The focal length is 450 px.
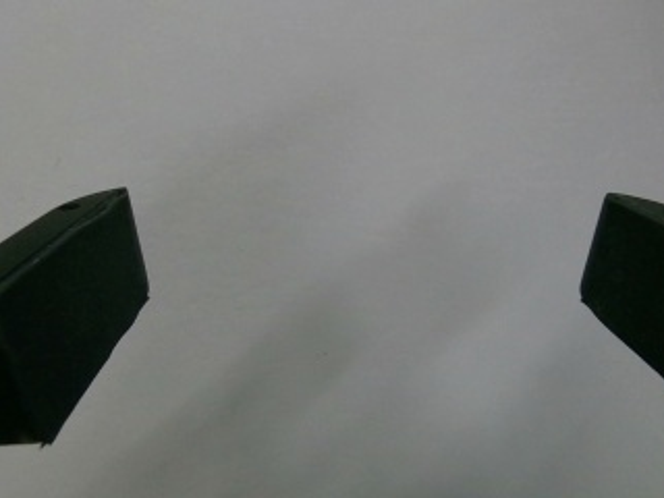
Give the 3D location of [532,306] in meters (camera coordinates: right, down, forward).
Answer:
(0.070, 0.020, 0.156)

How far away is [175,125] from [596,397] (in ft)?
0.601

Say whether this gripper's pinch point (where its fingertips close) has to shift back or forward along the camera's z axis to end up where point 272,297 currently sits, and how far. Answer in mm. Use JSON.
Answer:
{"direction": "forward", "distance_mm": 49}

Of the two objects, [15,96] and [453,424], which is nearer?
[453,424]

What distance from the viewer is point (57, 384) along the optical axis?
0.066 meters

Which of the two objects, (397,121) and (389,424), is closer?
(389,424)

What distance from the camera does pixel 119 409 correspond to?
0.467 ft

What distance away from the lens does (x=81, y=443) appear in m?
0.139

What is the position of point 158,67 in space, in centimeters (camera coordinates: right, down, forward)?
(-7.5, -7.8, 19.4)

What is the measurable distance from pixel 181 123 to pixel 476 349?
0.143 meters

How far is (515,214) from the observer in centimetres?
16.9

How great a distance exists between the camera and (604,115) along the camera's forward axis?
0.185m

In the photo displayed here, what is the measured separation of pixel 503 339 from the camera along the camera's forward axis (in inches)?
5.96

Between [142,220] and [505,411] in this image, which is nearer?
[505,411]

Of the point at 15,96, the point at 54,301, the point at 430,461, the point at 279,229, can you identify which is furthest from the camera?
the point at 15,96

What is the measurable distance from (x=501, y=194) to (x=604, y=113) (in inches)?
2.47

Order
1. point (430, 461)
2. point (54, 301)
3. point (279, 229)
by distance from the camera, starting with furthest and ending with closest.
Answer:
point (279, 229), point (430, 461), point (54, 301)

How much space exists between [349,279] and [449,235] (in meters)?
0.041

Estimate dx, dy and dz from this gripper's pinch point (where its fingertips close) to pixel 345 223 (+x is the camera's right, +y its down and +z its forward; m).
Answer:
(-0.001, -0.005, 0.060)

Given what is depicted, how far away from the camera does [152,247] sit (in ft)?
0.535

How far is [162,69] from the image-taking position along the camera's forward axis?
194 millimetres

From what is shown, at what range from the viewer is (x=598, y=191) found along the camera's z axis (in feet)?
0.565

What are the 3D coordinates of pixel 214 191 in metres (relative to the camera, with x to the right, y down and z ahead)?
(-0.044, -0.022, 0.172)

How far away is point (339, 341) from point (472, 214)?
0.069 metres

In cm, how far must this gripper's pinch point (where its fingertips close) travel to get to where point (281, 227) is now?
6.4

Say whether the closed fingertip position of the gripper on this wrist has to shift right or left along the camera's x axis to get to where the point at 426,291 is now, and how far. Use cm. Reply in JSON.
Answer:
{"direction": "right", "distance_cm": 2.7}

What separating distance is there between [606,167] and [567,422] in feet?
0.330
